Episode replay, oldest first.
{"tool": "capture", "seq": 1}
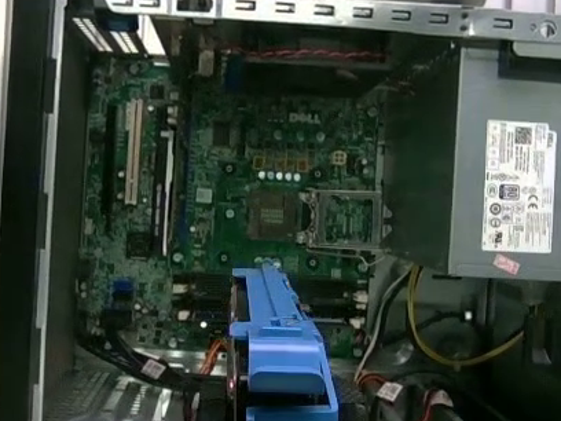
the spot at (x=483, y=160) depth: 333mm
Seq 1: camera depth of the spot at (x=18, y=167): 290mm
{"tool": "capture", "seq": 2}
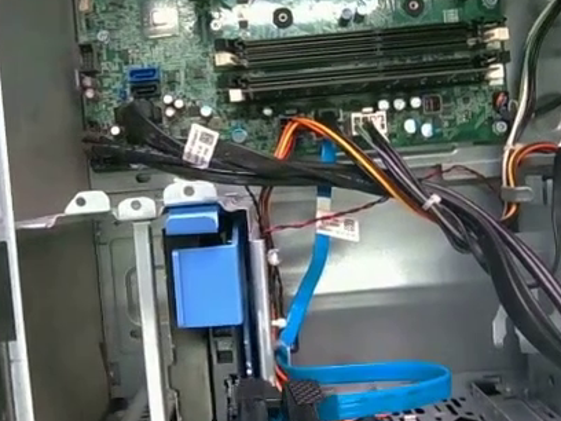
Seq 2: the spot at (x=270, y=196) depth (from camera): 268mm
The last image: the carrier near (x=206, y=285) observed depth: 179mm
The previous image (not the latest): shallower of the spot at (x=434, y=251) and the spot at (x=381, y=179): The spot at (x=434, y=251)
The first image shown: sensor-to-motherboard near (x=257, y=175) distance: 455mm
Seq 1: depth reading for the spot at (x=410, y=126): 416mm
